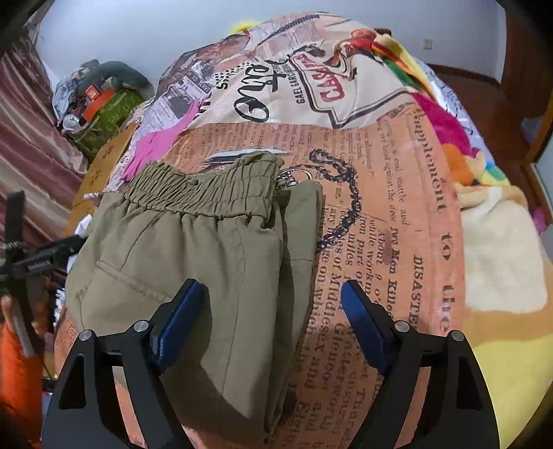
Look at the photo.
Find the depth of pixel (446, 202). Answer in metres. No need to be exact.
about 0.14 meters
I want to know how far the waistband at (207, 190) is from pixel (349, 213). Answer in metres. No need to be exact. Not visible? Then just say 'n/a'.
about 0.12 meters
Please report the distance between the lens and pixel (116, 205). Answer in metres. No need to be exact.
about 0.18 meters
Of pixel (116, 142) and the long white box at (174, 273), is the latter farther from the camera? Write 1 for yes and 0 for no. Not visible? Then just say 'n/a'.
n/a
